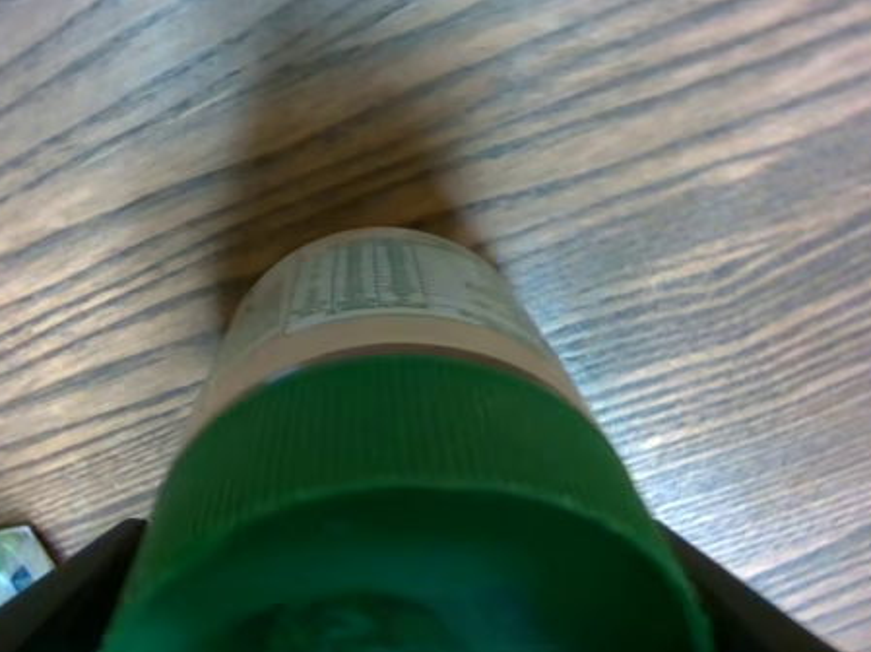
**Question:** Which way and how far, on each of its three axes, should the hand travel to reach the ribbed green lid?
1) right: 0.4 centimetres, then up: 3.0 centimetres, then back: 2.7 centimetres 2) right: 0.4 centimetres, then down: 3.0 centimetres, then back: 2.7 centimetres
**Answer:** 1) right: 0.4 centimetres, then up: 3.0 centimetres, then back: 2.7 centimetres

